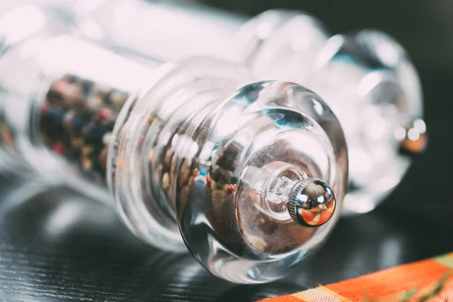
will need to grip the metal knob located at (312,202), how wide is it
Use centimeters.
1.1
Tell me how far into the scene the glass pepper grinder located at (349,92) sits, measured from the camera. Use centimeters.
33.2
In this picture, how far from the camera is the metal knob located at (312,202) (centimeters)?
24.5
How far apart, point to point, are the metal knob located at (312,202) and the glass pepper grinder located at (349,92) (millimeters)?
94
